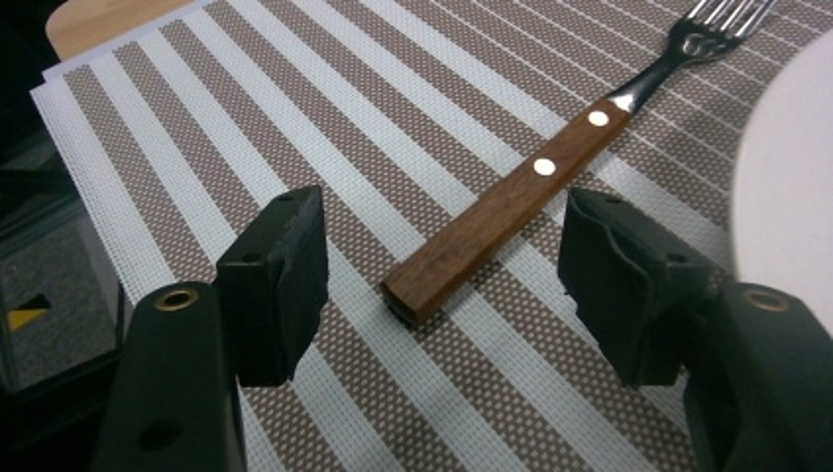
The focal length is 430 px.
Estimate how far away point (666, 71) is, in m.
0.157
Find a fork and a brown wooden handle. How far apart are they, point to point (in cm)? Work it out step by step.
Fork: pixel (706, 34), depth ≈ 16.6 cm
Brown wooden handle: pixel (423, 280), depth ≈ 11.5 cm
Difference in the image plane ≈ 14.4 cm
Depth difference = 16.6 - 11.5 = 5.1 cm
Distance = √(difference in the image plane² + depth difference²) = √(14.4² + 5.1²) = 15.3 cm
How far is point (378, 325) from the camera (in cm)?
12.0
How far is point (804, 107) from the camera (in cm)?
10.2
